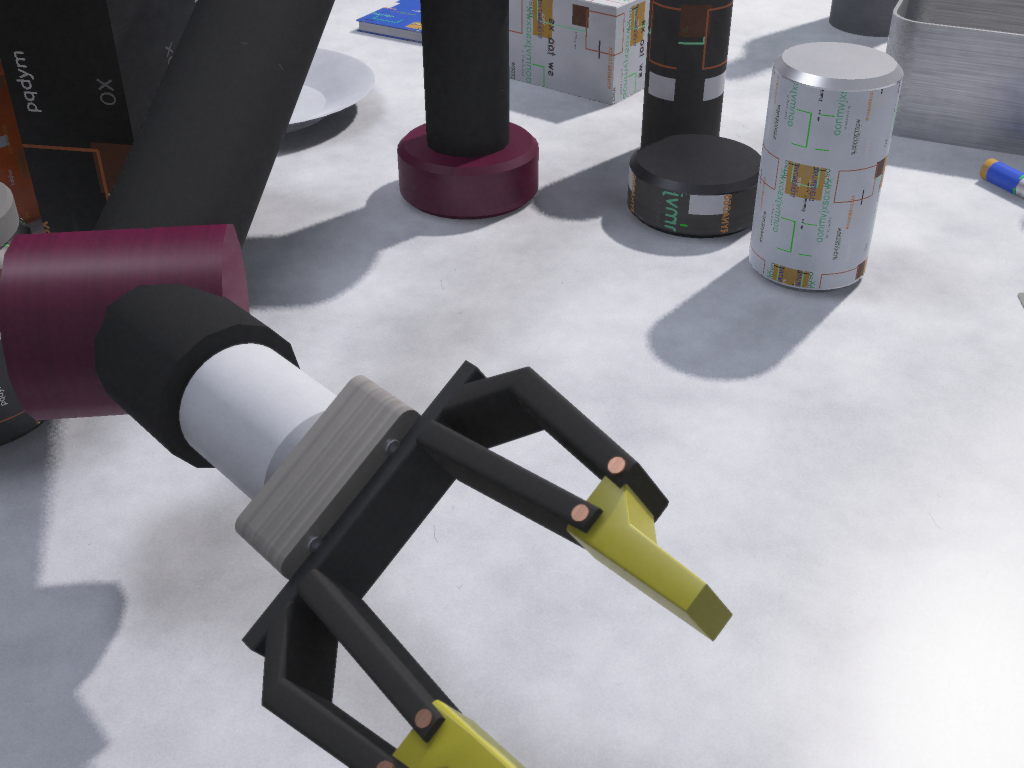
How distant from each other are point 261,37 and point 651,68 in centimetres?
35.7

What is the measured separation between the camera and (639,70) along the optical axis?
89.5 cm

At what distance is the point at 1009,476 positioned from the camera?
1.678 ft

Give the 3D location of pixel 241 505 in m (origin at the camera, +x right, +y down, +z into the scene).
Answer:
(-0.116, 0.052, 0.496)

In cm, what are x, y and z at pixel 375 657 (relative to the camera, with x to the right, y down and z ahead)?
(-3.4, 6.9, 29.2)

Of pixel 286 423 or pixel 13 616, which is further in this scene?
pixel 13 616

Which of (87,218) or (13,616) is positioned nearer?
(13,616)

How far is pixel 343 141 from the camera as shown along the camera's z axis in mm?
824

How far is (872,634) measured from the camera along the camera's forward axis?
0.43 m

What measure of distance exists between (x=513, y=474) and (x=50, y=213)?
1.352ft

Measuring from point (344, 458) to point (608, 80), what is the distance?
61.3 cm

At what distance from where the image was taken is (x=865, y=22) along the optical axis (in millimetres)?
1010

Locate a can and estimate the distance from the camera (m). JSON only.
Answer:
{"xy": [823, 164], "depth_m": 0.599}

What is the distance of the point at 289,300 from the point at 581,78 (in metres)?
0.36

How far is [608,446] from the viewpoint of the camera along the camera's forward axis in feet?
0.96

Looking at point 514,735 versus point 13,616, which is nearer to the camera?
point 514,735

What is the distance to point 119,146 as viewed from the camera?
1.913 feet

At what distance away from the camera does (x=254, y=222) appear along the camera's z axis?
2.359ft
